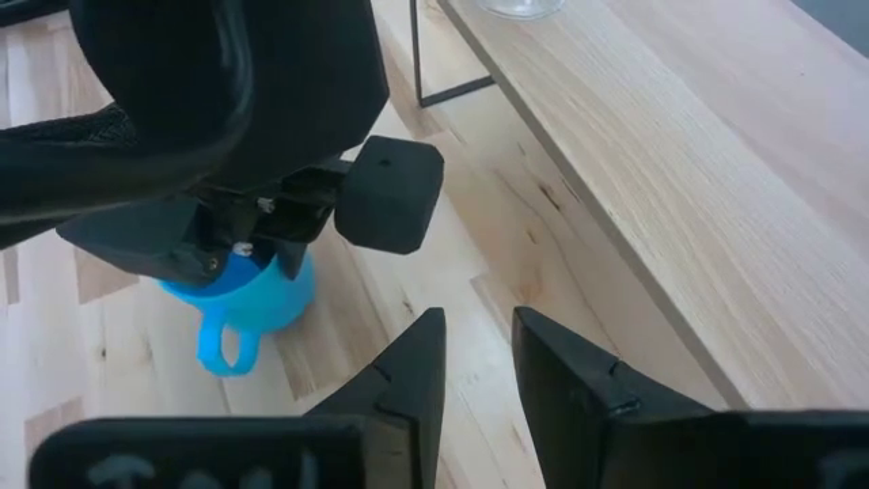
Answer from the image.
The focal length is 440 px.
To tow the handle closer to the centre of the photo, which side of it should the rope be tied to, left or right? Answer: right
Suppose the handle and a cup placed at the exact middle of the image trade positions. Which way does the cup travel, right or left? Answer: left
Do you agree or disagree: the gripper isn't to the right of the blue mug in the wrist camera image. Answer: disagree
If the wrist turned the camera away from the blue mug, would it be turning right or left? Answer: right
